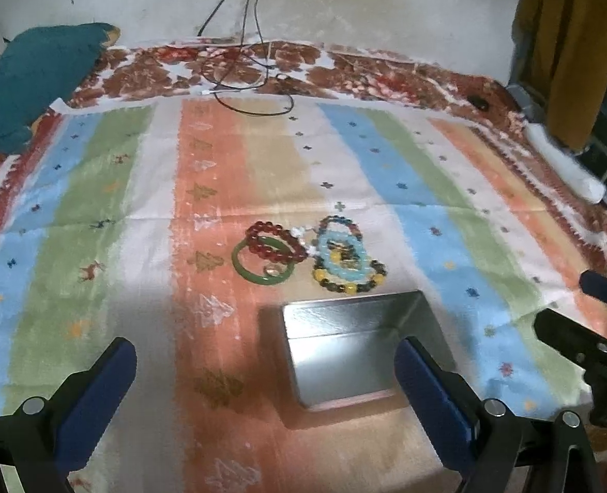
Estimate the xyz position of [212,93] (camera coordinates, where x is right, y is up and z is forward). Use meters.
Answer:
(-0.207, 0.366, 0.673)

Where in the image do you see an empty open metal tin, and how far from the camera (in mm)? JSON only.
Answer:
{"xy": [356, 351], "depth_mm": 300}

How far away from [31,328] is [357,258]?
0.39 m

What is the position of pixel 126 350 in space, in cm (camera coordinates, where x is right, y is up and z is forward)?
(-6.0, -3.6, 9.3)

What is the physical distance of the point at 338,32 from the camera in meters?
0.92

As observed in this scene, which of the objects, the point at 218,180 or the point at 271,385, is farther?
the point at 218,180

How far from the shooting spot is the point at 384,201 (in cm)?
48.5

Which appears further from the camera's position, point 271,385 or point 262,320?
point 262,320

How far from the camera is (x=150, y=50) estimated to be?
0.78m

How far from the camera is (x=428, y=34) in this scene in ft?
3.13

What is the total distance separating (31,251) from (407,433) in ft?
1.58

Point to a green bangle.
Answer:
(263, 267)

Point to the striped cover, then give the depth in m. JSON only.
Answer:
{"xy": [79, 221], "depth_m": 0.349}

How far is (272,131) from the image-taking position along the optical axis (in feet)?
1.91

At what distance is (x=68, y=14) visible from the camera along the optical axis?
0.61 meters

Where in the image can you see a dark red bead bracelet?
(275, 242)

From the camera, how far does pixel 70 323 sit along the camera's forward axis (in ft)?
0.83

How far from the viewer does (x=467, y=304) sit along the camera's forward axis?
0.37 metres

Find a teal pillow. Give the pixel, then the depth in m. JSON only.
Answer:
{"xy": [23, 82], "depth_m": 0.454}

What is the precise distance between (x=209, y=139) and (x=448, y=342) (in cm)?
49.2

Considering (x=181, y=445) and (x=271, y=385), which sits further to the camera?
(x=271, y=385)

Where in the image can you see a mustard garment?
(576,30)

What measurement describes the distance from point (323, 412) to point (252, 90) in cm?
73.2
